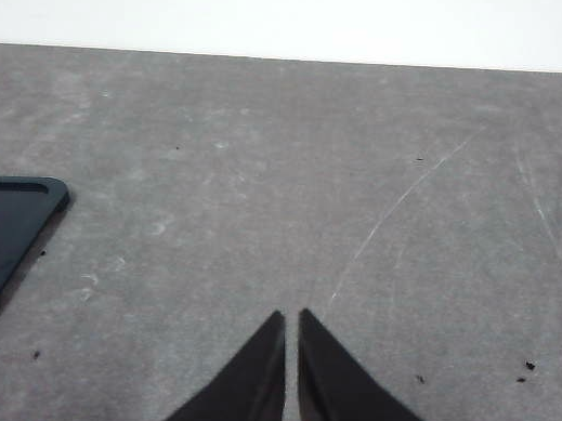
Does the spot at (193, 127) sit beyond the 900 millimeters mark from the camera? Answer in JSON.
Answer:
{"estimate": false}
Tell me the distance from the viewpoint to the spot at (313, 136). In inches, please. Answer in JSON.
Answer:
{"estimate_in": 19.3}
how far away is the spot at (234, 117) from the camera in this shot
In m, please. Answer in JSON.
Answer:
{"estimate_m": 0.521}
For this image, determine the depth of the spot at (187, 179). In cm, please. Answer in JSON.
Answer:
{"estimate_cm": 40.9}
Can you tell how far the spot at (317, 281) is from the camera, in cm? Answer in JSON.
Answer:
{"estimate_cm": 31.0}
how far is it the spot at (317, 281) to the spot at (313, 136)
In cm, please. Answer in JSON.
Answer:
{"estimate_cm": 21.6}
